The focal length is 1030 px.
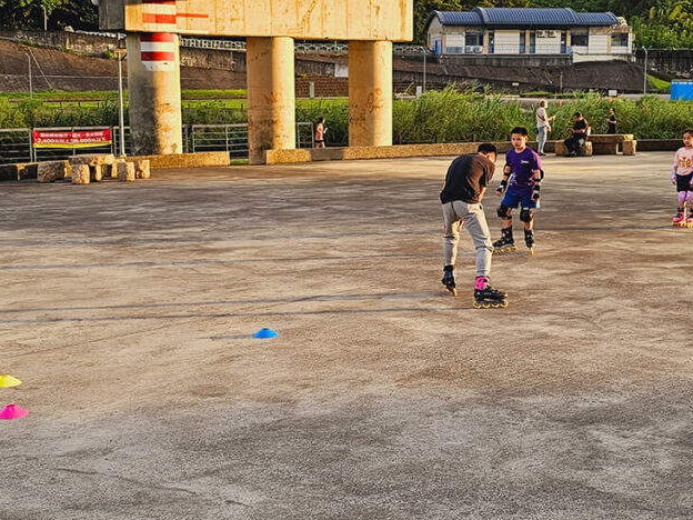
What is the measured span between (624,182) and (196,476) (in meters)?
19.9

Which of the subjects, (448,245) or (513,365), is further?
(448,245)

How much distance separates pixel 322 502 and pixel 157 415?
6.68 ft

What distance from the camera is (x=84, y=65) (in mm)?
78730

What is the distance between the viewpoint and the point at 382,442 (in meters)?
6.63

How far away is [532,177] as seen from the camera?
13696 millimetres

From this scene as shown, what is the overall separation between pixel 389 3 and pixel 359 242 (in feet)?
65.4

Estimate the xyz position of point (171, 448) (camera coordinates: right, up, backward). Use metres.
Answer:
(-1.10, -1.18, -6.62)

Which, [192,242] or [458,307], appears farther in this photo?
[192,242]

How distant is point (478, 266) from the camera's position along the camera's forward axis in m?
10.5

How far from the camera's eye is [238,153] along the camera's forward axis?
37.5 m

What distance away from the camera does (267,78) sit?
3153cm

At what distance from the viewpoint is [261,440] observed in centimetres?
673

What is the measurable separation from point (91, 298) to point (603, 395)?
19.8 feet

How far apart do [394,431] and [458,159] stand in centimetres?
476

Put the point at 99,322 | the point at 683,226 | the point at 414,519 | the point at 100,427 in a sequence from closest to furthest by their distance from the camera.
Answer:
the point at 414,519, the point at 100,427, the point at 99,322, the point at 683,226

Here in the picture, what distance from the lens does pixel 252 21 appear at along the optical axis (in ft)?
99.6

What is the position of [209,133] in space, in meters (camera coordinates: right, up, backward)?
(-4.79, 4.42, -36.45)

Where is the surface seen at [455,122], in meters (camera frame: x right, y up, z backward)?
(4.02, 5.04, -37.71)

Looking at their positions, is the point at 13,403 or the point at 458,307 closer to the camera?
the point at 13,403

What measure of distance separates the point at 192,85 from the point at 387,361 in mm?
72163

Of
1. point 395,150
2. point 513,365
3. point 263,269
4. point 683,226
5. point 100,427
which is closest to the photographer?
point 100,427

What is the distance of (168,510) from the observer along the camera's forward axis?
5626 millimetres
